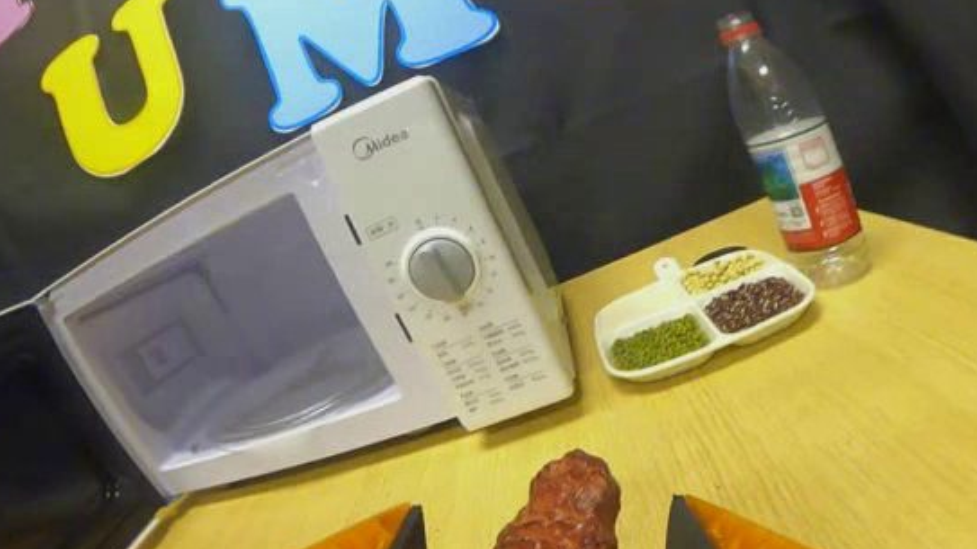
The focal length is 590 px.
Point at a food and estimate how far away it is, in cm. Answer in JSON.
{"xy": [675, 339], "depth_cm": 39.4}
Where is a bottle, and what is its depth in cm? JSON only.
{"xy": [770, 96], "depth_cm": 35.8}
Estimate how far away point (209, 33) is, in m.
0.713
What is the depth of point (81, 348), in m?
0.352
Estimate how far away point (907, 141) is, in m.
0.703
